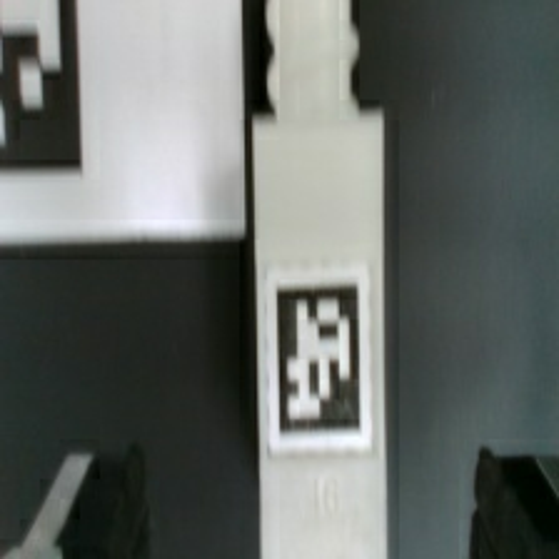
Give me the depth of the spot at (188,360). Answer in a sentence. It's 12.4 cm away.
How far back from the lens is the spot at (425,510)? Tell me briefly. Roughly 12.7 cm from the viewpoint.
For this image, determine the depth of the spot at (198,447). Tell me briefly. 12.6 cm.
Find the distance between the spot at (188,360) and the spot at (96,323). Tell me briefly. About 2.9 cm, straight-line.
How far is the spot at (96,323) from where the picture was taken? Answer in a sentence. The depth is 12.4 cm.
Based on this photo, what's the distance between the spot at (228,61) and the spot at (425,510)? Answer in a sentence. I'd say 10.1 cm.
